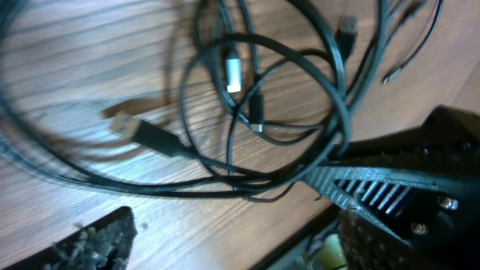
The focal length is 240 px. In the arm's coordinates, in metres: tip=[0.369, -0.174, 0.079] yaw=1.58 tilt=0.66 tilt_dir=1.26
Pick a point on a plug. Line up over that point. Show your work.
Plug: at (136, 130)
Going straight down, the gripper lands at: (161, 126)
Gap right in the image ~ -0.014 m
Gap up in the image ~ 0.002 m
Image right, in the arm's axes = (cos(yaw), sin(yaw)) = (cos(1.58), sin(1.58)) = (-0.009, 1.000)
Image up, in the arm's axes = (-sin(yaw), cos(yaw)) = (-1.000, -0.009)
Move = gap right * image right + gap up * image up = -0.014 * (-0.009, 1.000) + 0.002 * (-1.000, -0.009) = (-0.002, -0.014) m
Target = tip + move = (0.369, -0.174) + (-0.002, -0.014) = (0.367, -0.188) m
Length of the move = sqrt((-0.002)**2 + (-0.014)**2) = 0.014 m
Lined up to begin with (within 0.02 m)? 0.014 < 0.02, so yes
